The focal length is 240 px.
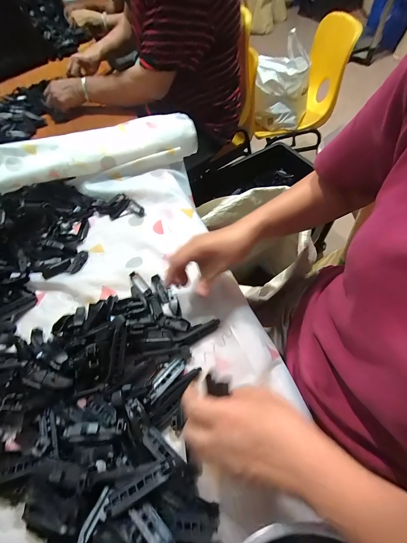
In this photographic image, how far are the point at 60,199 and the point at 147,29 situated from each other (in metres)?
0.46

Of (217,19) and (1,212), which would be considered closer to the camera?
(1,212)

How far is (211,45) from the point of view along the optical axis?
2.114 ft

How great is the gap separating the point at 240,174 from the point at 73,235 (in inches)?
29.35

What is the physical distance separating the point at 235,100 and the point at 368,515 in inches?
38.06

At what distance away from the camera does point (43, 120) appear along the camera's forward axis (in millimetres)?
724

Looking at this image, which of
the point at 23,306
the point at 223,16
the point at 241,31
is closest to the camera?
the point at 23,306

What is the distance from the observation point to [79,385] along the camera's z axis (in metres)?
0.33

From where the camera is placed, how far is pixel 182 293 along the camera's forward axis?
38.5 centimetres

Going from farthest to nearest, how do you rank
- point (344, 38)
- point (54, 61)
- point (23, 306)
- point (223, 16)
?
point (54, 61)
point (344, 38)
point (223, 16)
point (23, 306)

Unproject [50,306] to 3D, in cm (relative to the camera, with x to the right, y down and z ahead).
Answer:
(-26.4, 6.0, 41.6)

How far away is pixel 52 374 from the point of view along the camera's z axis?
31.8 cm

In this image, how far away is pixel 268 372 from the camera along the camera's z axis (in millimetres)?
318

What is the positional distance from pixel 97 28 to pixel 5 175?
3.972ft

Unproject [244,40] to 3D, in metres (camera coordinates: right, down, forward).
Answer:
(0.126, -0.700, 0.729)

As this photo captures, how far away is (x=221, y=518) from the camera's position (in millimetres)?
253

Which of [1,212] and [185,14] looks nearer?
[1,212]

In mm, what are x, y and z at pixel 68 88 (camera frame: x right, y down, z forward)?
(-386, -524, 690)

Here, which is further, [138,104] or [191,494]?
[138,104]

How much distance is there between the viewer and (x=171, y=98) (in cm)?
71.4

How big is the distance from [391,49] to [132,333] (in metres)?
2.42

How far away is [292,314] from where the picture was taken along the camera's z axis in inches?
17.47

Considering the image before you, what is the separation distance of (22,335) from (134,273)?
0.20 meters
